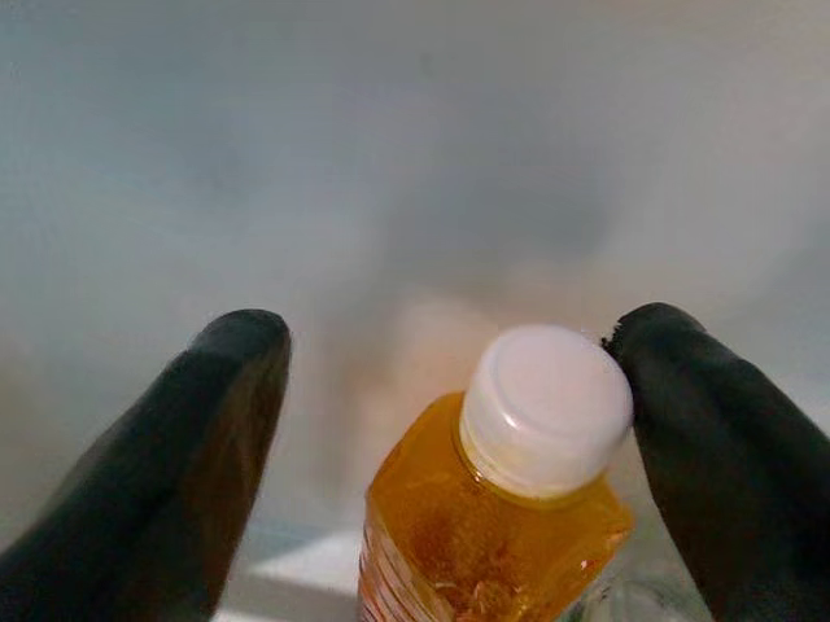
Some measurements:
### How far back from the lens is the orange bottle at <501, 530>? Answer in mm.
90 millimetres.

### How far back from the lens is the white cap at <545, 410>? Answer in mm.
80 millimetres.

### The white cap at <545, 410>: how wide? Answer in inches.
My estimate is 1.0 inches.

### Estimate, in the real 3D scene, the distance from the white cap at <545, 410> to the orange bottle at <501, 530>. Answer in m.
Around 0.026 metres.

